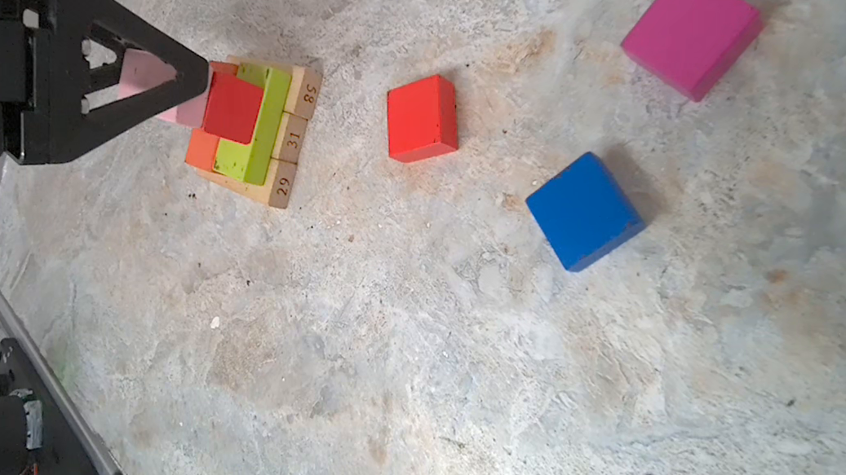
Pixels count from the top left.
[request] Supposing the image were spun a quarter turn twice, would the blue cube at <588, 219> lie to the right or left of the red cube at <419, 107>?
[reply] left
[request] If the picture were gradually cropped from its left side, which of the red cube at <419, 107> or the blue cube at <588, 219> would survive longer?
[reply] the blue cube
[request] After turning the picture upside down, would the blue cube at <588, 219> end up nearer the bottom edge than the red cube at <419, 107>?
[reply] no
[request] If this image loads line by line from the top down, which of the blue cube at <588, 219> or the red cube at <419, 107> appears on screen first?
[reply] the red cube
